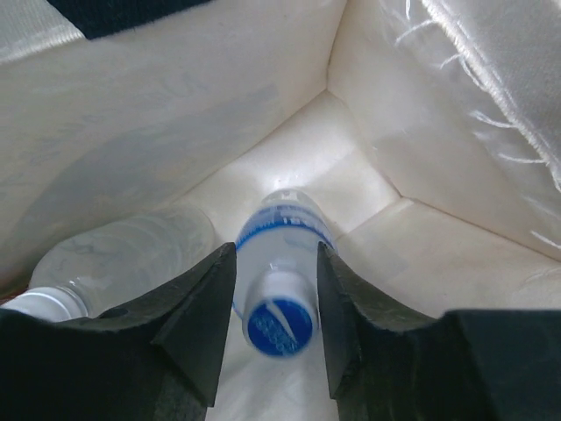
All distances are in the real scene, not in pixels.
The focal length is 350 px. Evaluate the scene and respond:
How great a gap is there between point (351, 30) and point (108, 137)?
123 mm

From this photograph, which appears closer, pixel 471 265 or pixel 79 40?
pixel 79 40

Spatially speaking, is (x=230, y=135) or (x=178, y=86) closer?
(x=178, y=86)

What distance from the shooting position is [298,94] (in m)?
0.242

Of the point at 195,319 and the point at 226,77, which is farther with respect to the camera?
the point at 226,77

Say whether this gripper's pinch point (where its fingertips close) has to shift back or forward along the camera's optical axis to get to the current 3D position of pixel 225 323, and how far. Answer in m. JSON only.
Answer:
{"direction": "back", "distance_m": 0.022}

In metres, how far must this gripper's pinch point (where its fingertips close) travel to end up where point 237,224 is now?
0.193

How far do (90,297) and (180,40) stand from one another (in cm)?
12.5

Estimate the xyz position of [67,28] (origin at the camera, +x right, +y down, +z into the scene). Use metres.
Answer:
(-0.058, -0.048, 0.090)

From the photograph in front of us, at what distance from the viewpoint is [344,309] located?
8.0cm

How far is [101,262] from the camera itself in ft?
0.581

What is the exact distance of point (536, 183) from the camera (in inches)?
4.03

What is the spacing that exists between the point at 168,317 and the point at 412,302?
0.386ft

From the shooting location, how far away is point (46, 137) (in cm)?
14.0

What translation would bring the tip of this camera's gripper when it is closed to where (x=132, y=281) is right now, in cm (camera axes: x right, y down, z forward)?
(-7.9, 2.1, 3.7)

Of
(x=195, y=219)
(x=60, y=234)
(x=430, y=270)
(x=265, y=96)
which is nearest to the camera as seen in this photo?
(x=430, y=270)

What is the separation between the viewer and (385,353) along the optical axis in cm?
4.8

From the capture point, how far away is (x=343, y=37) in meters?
0.169

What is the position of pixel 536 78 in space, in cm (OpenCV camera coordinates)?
(5.8, -3.0, 7.9)

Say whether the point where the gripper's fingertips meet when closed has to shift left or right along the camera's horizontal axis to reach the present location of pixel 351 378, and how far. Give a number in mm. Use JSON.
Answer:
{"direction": "right", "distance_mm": 18}

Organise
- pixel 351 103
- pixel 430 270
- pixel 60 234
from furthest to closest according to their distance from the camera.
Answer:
pixel 351 103 → pixel 60 234 → pixel 430 270

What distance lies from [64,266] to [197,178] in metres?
0.163

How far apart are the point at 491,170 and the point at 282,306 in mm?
90

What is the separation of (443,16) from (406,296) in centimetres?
11.8

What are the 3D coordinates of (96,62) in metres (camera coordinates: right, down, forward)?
(-0.060, -0.046, 0.108)

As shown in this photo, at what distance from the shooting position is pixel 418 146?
18.6 cm

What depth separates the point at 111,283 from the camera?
0.575 feet
